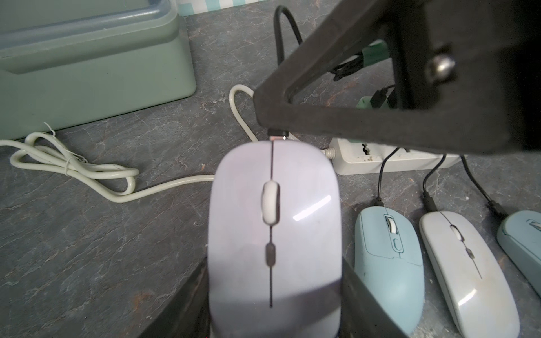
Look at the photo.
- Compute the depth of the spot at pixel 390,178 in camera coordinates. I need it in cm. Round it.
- 24 cm
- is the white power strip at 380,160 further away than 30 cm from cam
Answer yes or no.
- No
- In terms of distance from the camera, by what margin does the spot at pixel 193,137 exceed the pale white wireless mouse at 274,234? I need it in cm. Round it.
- 19 cm
